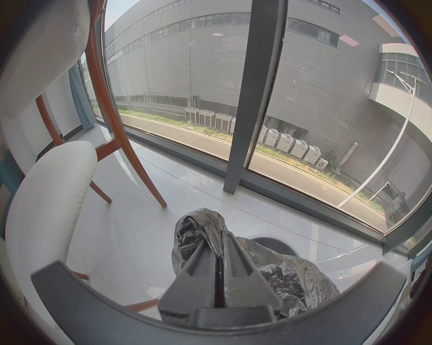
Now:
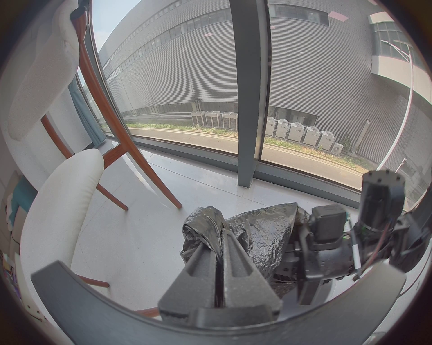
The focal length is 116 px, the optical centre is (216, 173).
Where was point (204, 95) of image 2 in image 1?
[201, 93]
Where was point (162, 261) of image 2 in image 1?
[143, 258]
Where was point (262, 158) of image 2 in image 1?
[250, 167]
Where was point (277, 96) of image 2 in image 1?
[272, 106]
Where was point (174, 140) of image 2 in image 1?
[165, 134]
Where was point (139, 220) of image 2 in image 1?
[122, 214]
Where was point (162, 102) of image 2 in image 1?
[157, 94]
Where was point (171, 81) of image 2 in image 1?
[170, 74]
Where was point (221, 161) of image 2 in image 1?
[210, 162]
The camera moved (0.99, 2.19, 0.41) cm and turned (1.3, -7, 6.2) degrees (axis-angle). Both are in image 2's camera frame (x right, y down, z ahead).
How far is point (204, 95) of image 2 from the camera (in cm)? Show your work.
Same point in image 1: (201, 93)
Lens distortion: too large to triangulate
Depth ≈ 51.4 cm
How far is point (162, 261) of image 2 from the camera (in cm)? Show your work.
Same point in image 1: (143, 258)
Lens distortion: too large to triangulate
Depth ≈ 37.7 cm
